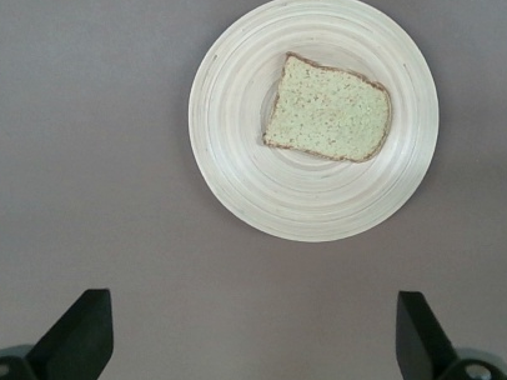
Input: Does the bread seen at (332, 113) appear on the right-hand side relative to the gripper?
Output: yes
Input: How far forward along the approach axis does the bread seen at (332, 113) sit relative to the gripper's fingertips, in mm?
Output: roughly 432mm
